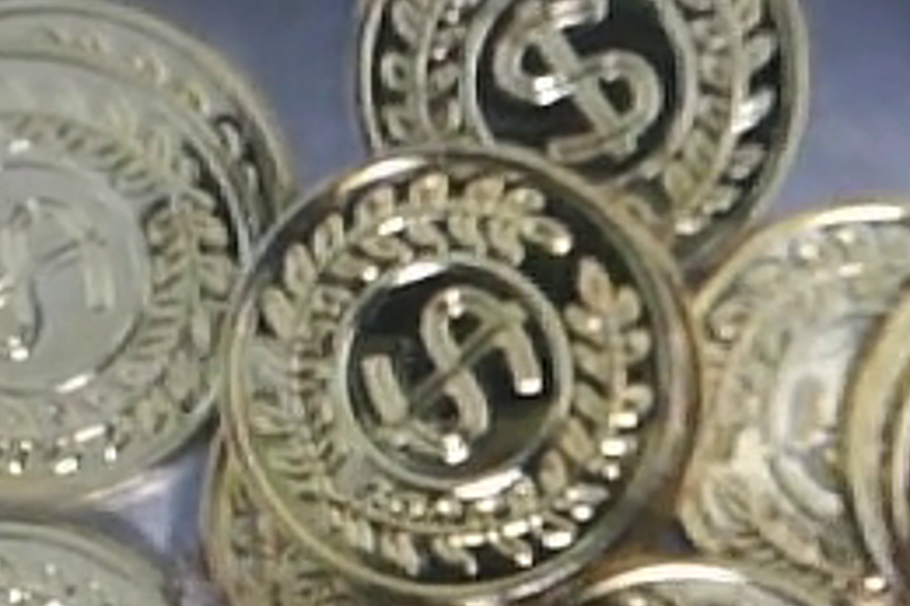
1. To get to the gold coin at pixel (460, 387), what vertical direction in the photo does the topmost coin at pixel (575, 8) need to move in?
down
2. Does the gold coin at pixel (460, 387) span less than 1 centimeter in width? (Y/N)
N
